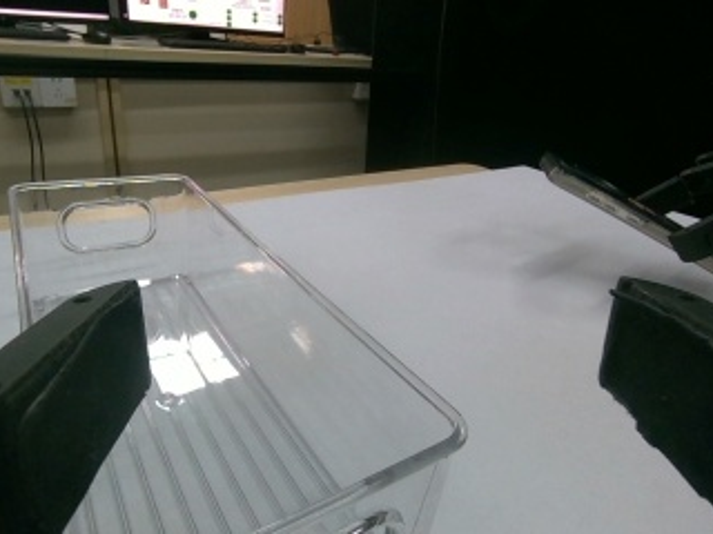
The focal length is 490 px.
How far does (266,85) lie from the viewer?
5.617 ft

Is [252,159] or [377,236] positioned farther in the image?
[252,159]

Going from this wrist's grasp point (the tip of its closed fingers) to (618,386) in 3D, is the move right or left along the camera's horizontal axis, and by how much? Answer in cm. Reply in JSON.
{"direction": "right", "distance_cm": 4.2}

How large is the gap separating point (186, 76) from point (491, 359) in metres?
1.069

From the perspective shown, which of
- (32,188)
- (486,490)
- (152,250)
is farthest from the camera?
(152,250)

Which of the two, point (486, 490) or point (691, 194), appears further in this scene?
point (691, 194)

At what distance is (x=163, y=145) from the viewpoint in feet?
5.069

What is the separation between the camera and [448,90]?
1593mm

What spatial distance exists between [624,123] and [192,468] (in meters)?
1.408

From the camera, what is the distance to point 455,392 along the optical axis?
10.16 inches

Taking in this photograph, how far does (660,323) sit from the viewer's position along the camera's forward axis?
0.074 m

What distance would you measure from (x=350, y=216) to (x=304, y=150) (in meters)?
1.525

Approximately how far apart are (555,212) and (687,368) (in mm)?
531

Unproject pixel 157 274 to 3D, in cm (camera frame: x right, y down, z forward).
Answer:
(-13.8, 0.5, 32.4)

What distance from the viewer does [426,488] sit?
0.126 meters

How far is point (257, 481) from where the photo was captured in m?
0.193

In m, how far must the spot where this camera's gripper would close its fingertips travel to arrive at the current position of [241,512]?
0.118

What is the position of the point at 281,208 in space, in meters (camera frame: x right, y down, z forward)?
(-0.076, -0.060, 0.486)

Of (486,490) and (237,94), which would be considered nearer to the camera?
(486,490)

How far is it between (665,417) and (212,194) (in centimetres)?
52.1

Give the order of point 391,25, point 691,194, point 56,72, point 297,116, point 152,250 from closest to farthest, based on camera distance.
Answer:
point 152,250 < point 691,194 < point 56,72 < point 391,25 < point 297,116

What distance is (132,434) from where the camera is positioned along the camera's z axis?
0.206 m

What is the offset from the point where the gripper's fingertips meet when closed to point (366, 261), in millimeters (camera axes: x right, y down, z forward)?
(5, -12, 281)

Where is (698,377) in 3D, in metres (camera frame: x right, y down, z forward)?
(0.047, 0.015, 0.069)

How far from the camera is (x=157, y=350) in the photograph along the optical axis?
0.260m

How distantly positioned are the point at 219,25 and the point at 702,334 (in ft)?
6.680

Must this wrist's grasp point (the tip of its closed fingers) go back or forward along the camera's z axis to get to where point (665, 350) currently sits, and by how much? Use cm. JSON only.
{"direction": "back", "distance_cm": 4.0}
